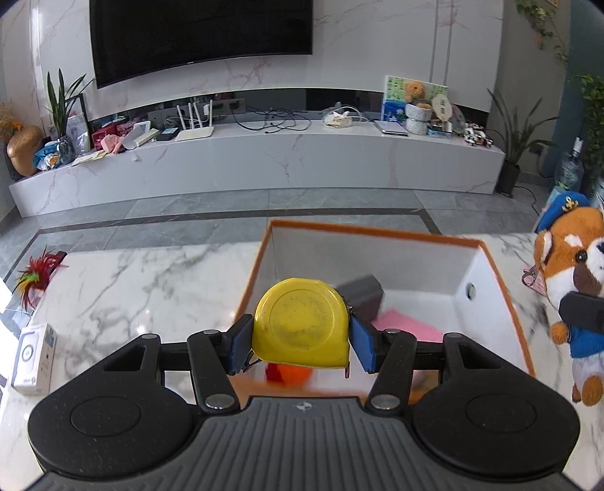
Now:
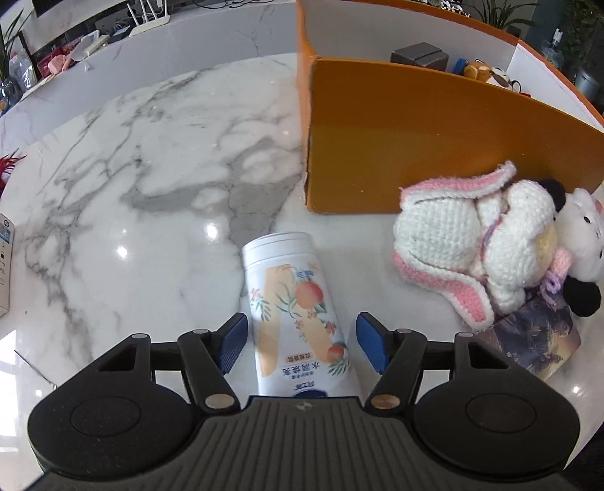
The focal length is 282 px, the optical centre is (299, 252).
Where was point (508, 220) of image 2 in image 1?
hidden
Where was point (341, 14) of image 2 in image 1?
[310, 238]
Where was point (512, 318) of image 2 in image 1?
out of view
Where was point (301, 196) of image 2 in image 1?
hidden
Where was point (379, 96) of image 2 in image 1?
hidden
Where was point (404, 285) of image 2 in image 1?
hidden
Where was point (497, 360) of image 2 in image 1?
on the gripper
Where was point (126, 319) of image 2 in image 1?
hidden
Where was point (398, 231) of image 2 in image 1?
hidden
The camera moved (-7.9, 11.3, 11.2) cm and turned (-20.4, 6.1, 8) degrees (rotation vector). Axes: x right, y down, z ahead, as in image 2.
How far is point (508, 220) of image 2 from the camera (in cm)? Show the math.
Match in image 1: hidden, so can't triangulate
Depth ≈ 12.1 cm
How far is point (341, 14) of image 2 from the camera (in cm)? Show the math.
Match in image 1: (310, 238)
Lens distortion: too large to triangulate
Depth ≈ 21.7 cm
